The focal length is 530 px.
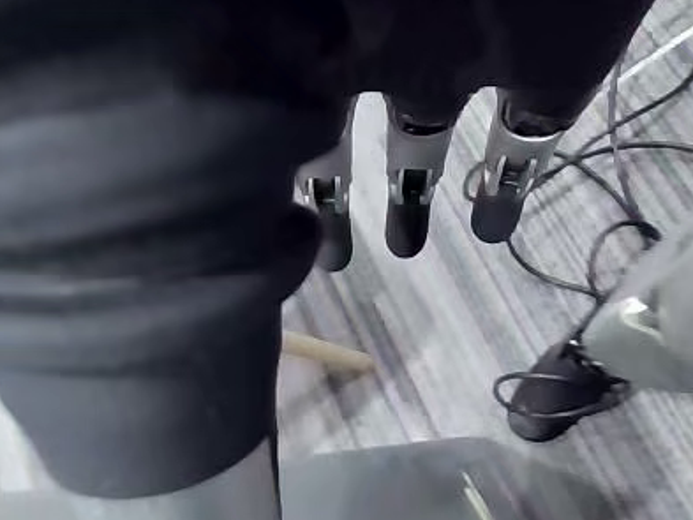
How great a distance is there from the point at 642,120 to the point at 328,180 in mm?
519

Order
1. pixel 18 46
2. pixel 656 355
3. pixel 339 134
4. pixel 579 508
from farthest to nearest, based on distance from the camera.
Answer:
pixel 579 508 > pixel 656 355 > pixel 339 134 > pixel 18 46

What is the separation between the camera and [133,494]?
5.9 cm

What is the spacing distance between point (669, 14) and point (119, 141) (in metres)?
0.675

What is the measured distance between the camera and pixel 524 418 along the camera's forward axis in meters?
0.531

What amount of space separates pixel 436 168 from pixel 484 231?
0.106ft

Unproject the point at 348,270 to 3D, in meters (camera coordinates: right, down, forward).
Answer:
(0.002, 0.015, 0.693)

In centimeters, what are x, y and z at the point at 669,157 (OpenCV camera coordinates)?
(32.5, -10.3, 53.2)

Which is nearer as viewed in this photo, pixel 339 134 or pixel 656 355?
pixel 339 134

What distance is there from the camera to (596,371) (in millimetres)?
488

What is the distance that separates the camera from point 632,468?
0.485 meters

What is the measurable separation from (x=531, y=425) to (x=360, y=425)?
0.212m

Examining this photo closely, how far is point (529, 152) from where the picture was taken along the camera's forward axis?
5.37 inches

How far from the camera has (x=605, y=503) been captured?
1.606ft

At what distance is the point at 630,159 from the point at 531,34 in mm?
550

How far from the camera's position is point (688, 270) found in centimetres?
17.6

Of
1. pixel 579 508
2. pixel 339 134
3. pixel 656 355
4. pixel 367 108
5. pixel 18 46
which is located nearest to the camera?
pixel 18 46

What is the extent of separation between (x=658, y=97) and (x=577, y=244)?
0.553 feet

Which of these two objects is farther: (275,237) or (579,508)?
(579,508)

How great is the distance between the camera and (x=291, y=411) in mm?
694

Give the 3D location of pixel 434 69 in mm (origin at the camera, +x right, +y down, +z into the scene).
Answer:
(13, -28, 82)

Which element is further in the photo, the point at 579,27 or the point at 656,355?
the point at 656,355

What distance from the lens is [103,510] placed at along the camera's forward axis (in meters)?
0.061
